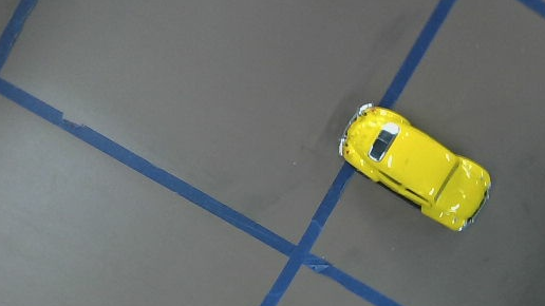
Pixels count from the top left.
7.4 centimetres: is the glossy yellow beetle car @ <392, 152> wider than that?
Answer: No
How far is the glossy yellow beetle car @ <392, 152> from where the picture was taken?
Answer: 32.1 centimetres from the camera.
